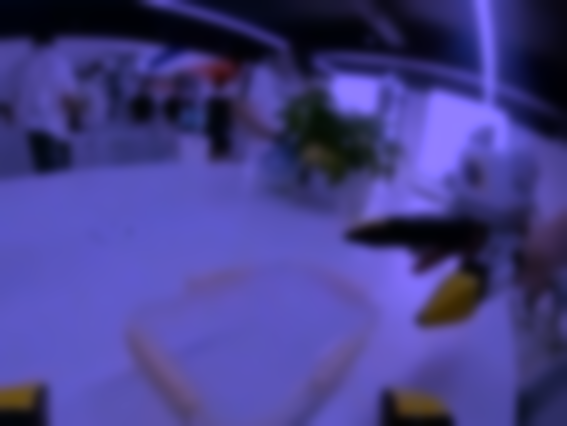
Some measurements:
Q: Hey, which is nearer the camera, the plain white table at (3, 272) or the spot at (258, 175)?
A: The plain white table at (3, 272).
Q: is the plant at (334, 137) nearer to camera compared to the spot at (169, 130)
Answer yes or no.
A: Yes.
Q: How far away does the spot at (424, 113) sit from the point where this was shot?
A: 4.914 m.
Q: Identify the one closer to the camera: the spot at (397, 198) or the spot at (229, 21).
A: The spot at (397, 198).
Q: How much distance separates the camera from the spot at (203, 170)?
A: 1.046 m.
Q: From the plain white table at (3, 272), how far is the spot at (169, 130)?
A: 2.232 m.
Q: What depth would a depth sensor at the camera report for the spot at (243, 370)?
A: 0.212 m.
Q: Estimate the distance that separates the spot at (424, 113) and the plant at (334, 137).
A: 5.228 m.
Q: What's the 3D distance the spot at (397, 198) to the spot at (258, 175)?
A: 0.810 m.
